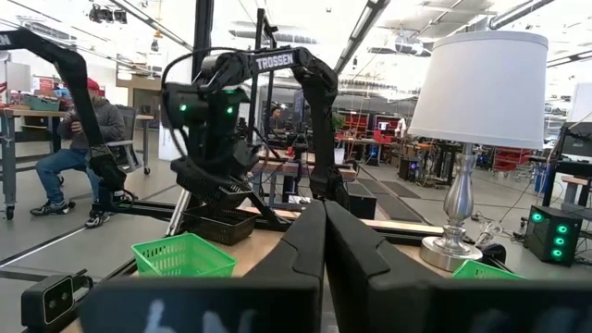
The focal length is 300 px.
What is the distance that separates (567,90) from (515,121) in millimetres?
5788

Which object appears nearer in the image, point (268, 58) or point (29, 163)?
point (268, 58)

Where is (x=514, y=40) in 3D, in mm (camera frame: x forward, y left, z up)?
(515, -384, 222)

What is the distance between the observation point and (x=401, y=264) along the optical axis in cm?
6.2

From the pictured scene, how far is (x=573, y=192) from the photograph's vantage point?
3.296m

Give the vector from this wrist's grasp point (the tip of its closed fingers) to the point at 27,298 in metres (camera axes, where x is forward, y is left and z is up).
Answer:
(0.243, 0.333, -0.139)

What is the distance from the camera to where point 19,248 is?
93.15 inches

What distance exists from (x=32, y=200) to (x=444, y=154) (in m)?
6.668

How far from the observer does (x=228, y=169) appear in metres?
0.632

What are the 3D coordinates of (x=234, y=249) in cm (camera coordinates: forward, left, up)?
(66.2, 13.8, -18.5)

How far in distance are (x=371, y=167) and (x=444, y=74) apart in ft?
18.971

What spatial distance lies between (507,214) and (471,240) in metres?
4.223

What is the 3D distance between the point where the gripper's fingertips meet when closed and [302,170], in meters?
2.003

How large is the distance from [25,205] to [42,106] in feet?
3.745

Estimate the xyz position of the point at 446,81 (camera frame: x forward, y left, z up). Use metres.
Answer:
(0.590, -0.301, 0.170)

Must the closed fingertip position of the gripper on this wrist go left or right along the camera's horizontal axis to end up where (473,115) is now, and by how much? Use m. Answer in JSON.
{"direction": "right", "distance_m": 0.325}

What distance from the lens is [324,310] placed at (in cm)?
46.0

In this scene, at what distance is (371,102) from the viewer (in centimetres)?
559.1

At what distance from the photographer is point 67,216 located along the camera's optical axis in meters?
3.109

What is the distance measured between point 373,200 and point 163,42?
4.652 meters

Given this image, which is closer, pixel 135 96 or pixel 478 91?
pixel 478 91

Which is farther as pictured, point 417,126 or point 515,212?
point 515,212

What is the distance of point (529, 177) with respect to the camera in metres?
5.123

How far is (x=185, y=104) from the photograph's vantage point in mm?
539

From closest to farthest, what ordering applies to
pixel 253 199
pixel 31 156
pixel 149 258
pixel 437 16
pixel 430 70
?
pixel 149 258, pixel 430 70, pixel 253 199, pixel 31 156, pixel 437 16

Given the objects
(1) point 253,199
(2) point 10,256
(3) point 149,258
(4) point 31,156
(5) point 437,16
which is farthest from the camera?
(5) point 437,16

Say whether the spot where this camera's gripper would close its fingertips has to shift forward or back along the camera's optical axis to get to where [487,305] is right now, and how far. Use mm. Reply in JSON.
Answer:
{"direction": "back", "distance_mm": 75}
